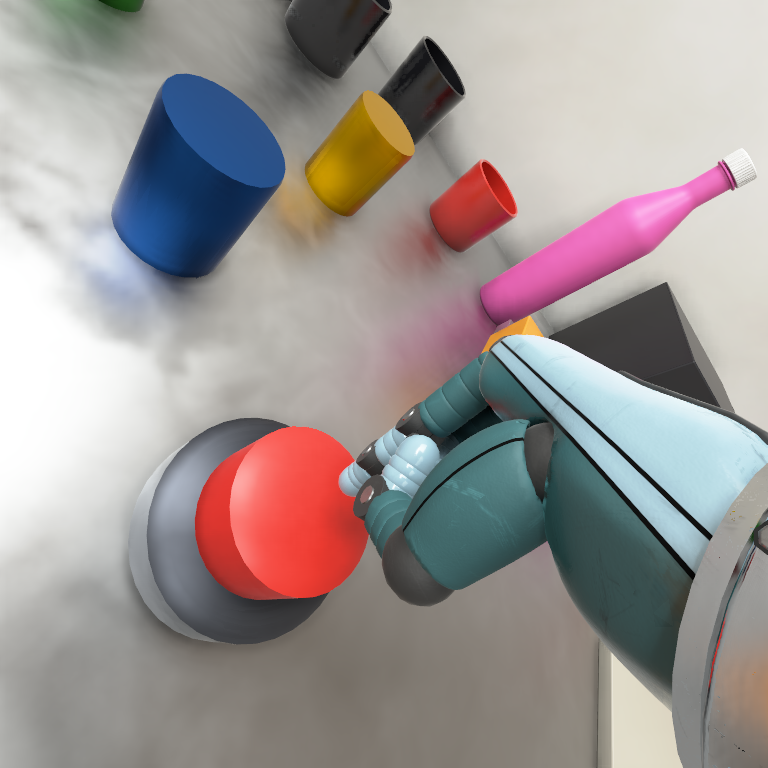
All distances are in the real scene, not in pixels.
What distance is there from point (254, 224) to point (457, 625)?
1.138ft

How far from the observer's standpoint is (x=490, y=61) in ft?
1.95

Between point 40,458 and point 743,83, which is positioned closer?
point 40,458

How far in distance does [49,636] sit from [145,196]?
0.20m

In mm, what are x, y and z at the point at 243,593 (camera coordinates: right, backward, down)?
(-56, -159, 83)

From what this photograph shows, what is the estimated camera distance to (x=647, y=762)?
39.5 cm

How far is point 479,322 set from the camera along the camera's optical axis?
1.767 ft

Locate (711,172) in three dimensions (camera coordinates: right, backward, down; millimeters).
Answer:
(336, -410, -217)

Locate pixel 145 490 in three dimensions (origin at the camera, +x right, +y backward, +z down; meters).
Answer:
(-0.104, -0.175, 0.047)

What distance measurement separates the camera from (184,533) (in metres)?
0.16

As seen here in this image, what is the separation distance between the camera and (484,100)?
24.43 inches

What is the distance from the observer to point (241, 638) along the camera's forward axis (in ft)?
0.53

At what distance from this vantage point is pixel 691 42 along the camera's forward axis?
501 millimetres

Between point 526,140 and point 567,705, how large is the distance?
72.4cm

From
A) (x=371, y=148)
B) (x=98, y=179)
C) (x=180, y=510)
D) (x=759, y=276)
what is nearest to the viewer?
(x=180, y=510)

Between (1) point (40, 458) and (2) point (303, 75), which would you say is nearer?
(1) point (40, 458)

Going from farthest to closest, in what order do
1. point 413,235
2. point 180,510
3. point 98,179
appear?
point 413,235 > point 98,179 > point 180,510

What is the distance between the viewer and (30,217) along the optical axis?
203 millimetres

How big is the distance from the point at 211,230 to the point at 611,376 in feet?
0.70

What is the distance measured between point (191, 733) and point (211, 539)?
9.6 cm

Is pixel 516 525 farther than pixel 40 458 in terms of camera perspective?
No

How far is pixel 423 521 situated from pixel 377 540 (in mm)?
24

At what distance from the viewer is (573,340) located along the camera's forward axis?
25.27 inches
